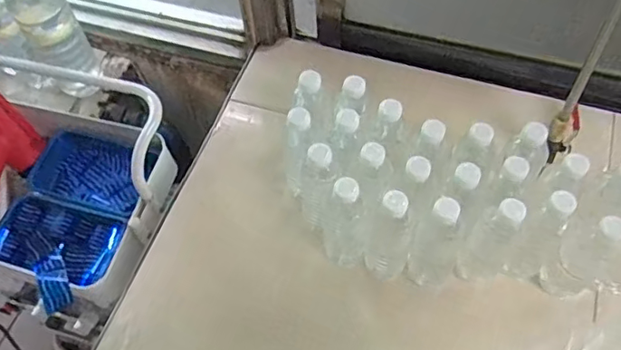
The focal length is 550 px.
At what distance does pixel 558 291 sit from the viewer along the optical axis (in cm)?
72.3

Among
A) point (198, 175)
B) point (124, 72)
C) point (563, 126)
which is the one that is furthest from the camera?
point (124, 72)

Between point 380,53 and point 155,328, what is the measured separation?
612mm

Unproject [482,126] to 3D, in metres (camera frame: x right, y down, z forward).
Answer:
(0.205, -0.058, 0.655)

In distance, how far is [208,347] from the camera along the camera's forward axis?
72.2 centimetres

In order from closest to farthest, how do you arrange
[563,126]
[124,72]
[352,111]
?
[352,111] → [563,126] → [124,72]

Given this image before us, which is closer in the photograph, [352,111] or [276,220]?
[352,111]

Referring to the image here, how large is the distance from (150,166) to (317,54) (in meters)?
0.334

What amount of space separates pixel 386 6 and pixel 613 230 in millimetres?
559

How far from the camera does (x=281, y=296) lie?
0.742m

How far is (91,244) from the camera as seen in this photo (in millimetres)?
919

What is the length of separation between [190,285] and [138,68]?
56.3 centimetres

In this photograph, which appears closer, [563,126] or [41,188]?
[563,126]

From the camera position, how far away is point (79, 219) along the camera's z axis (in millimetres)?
938

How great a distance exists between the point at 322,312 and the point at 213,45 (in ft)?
1.999

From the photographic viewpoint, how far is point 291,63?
3.090ft

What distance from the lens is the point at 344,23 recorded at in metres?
0.988

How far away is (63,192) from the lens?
100.8 centimetres

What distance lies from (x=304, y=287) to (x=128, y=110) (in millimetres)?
569

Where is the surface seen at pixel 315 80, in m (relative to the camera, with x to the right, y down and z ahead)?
(0.006, -0.123, 0.715)

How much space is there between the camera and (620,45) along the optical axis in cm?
118.4

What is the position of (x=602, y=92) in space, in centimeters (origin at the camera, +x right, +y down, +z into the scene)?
(48.7, -13.7, 91.7)

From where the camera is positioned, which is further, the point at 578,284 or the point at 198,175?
the point at 198,175
